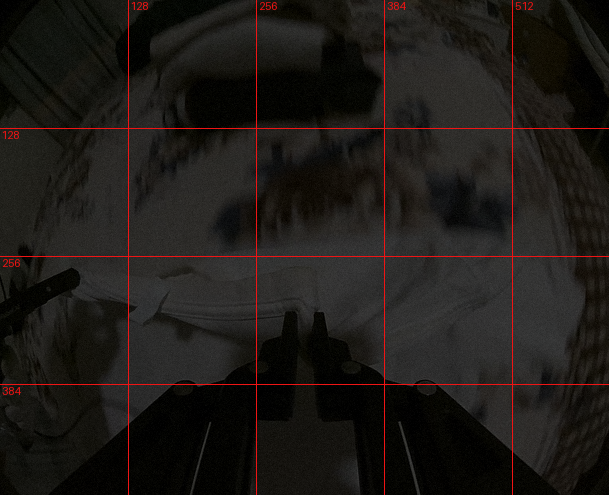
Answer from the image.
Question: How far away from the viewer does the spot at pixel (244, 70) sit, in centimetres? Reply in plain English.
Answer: It's 25.3 cm away.

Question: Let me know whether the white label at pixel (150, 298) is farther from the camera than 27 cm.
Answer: Nope

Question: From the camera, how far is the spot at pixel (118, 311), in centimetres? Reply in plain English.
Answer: 23.2 cm, roughly.

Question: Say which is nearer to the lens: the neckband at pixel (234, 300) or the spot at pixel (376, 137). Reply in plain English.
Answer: The neckband at pixel (234, 300), by the look of it.

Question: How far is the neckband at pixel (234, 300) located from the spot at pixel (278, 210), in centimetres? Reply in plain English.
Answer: It comes to 10.3 cm.

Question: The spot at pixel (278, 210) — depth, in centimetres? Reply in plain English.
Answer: The camera is 22.4 cm from the spot at pixel (278, 210).

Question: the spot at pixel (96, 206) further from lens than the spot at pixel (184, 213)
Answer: Yep

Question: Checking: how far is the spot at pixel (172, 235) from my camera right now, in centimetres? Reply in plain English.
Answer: The camera is 24.9 cm from the spot at pixel (172, 235).

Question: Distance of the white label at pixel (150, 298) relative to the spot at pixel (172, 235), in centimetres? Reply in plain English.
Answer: About 11.0 cm.

